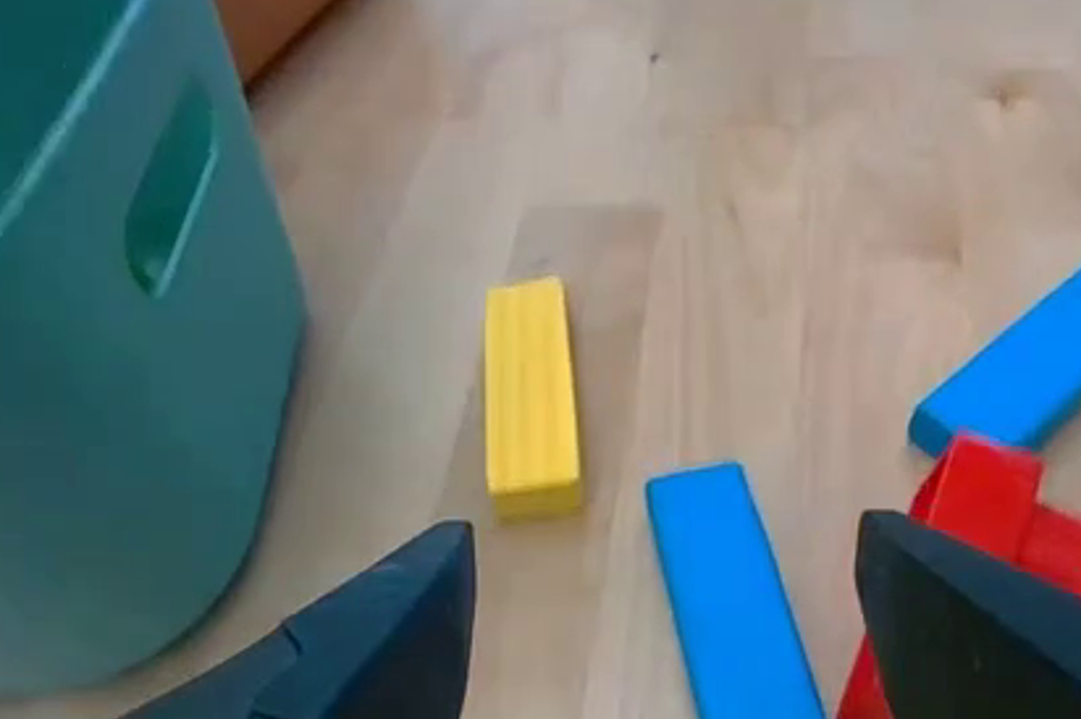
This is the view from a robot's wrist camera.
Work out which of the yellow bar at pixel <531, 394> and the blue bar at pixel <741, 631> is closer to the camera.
the blue bar
